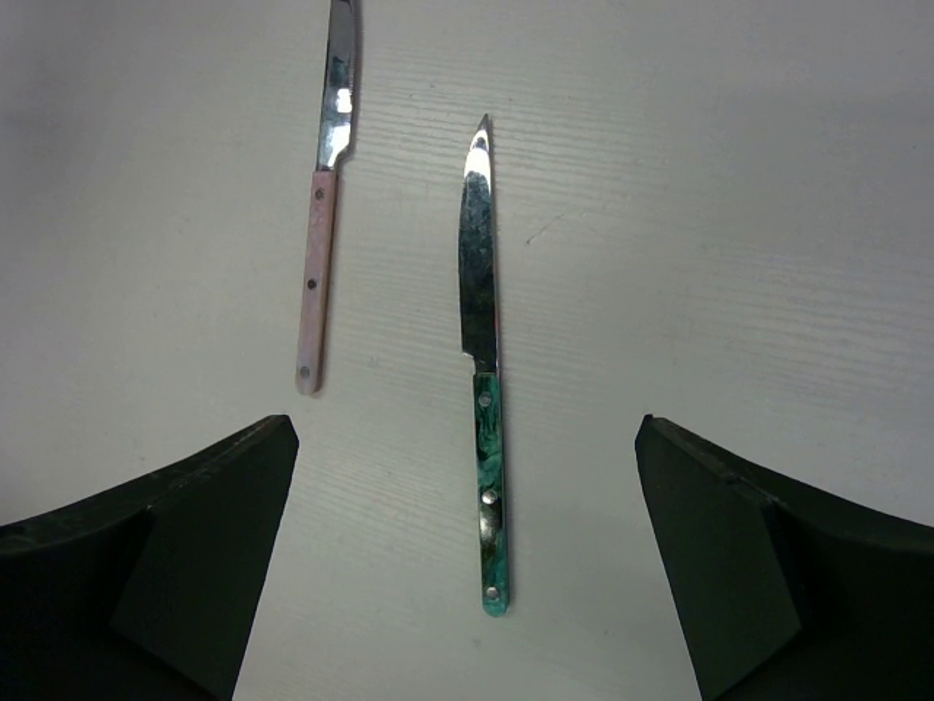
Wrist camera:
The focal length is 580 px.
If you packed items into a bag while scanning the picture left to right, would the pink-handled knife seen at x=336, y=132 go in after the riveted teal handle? No.
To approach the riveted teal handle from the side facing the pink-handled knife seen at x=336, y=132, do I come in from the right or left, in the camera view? Left.
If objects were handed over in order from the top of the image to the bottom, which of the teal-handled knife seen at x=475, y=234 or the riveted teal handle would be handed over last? The riveted teal handle.
